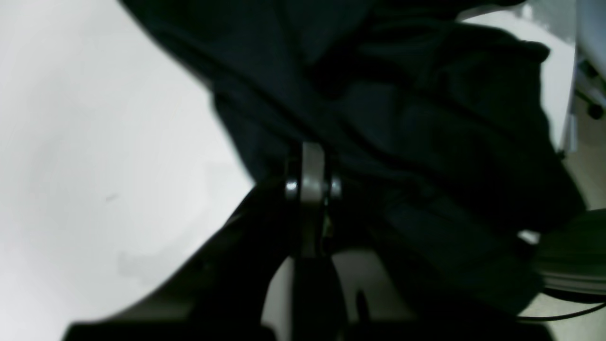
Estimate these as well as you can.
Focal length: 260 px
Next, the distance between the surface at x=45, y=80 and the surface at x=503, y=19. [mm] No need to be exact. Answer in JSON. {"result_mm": 392}
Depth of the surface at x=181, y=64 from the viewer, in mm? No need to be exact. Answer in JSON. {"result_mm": 198}
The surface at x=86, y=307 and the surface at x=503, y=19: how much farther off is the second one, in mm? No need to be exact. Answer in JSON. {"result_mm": 72}
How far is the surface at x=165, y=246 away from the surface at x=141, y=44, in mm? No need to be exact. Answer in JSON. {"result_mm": 154}
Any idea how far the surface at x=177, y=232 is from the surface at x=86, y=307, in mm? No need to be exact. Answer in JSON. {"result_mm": 76}
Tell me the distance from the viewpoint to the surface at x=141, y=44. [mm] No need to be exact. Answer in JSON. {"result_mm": 196}
